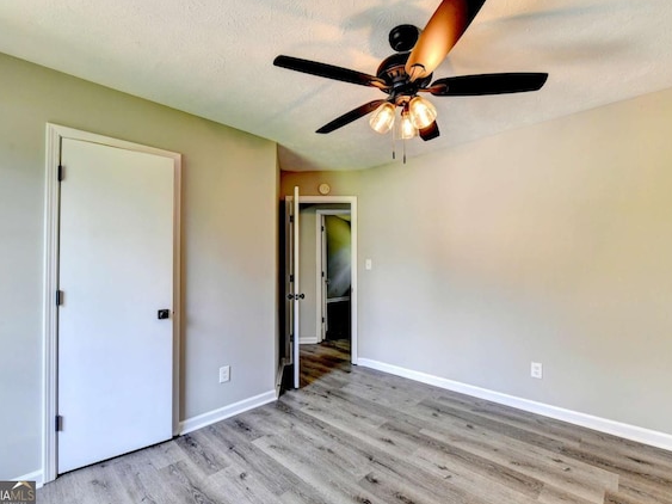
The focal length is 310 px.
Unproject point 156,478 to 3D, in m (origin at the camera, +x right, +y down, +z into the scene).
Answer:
(-1.06, 1.34, 1.88)

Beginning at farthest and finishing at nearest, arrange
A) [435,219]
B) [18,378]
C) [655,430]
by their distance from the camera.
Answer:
1. [435,219]
2. [655,430]
3. [18,378]

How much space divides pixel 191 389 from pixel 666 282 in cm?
342

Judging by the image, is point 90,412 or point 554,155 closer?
point 90,412

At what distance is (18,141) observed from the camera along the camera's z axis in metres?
1.77

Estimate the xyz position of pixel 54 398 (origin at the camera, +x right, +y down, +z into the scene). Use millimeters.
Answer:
(-1619, 843, 1845)

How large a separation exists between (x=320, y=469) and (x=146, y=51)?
102 inches

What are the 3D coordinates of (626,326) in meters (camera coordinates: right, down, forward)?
(2.06, 0.53, 2.19)

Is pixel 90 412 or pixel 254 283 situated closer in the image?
pixel 90 412

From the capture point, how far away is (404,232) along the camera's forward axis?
3471mm

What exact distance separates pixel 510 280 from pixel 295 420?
216cm

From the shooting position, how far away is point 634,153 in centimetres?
217

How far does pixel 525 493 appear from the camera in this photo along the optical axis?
1715mm

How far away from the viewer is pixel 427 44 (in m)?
1.11

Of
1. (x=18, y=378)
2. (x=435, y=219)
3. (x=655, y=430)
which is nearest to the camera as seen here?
(x=18, y=378)

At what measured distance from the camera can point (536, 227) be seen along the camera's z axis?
2.58 m

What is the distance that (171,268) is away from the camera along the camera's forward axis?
225cm

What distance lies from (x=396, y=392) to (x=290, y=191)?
254 cm

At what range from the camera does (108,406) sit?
6.62 feet

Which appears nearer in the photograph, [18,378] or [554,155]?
[18,378]

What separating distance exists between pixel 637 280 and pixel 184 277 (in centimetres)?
324

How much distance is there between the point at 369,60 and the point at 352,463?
242cm

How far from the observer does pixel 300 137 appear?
2.86m
